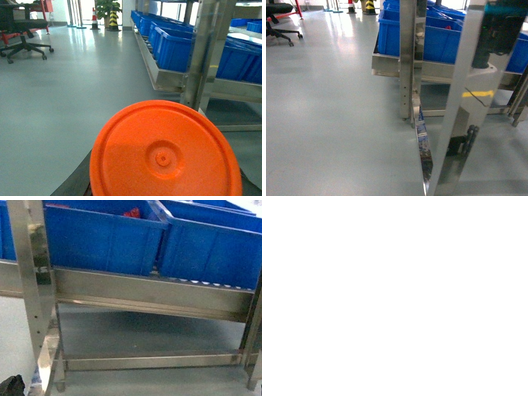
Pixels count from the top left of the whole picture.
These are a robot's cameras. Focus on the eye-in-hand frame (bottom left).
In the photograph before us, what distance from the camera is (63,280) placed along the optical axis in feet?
2.674

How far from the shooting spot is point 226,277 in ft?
3.074

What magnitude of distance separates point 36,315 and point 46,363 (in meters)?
0.169

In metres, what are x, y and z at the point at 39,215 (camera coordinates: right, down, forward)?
(-0.191, -0.173, 0.627)

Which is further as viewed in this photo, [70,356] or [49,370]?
[70,356]

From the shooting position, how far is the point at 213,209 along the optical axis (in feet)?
3.777

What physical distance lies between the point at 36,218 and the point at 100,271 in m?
0.251

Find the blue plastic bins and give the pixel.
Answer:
(94, 232)

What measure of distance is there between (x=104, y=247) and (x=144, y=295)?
0.177m

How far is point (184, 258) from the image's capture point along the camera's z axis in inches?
34.96

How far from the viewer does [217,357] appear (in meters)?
0.946

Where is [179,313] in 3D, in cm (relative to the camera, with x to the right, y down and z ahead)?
(14.5, 4.8, 90.8)

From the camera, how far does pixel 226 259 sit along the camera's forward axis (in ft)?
2.977

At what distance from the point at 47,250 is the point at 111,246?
223mm

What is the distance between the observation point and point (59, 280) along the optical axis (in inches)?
32.04

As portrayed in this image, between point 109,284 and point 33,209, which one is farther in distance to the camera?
point 109,284

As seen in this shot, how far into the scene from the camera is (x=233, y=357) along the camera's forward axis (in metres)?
0.956
